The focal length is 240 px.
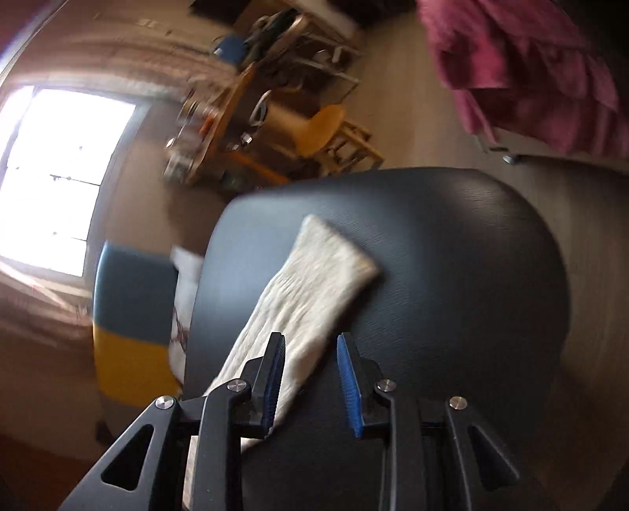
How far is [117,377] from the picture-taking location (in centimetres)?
81.2

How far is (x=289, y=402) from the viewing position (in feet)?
0.600

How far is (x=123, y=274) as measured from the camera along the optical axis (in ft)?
2.614

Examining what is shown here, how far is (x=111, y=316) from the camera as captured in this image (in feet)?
2.582

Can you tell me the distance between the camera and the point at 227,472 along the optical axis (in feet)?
0.136

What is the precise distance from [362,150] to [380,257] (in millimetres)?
860

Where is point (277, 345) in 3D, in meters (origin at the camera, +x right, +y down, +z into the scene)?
(-0.015, 0.033, 0.105)

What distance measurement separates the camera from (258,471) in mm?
199

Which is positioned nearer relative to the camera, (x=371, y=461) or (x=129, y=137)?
(x=371, y=461)

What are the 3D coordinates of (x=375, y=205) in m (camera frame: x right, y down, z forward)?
(0.045, -0.047, 0.161)

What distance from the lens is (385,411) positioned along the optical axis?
68mm

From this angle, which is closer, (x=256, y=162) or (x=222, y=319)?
(x=222, y=319)

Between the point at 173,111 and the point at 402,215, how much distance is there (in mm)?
1381

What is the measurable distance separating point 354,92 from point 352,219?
4.286 feet

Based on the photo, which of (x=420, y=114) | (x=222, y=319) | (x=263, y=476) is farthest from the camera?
(x=420, y=114)

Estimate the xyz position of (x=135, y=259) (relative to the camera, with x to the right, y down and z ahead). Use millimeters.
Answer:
(-723, -55, 812)

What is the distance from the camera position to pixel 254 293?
0.261 meters

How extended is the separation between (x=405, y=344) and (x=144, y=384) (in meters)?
1.238

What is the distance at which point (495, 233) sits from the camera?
97 millimetres

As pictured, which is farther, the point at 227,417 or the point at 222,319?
the point at 222,319

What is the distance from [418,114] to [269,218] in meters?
0.880

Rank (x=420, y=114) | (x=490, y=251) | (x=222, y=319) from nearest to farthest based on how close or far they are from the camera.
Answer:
(x=490, y=251) < (x=222, y=319) < (x=420, y=114)

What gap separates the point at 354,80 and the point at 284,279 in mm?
1336
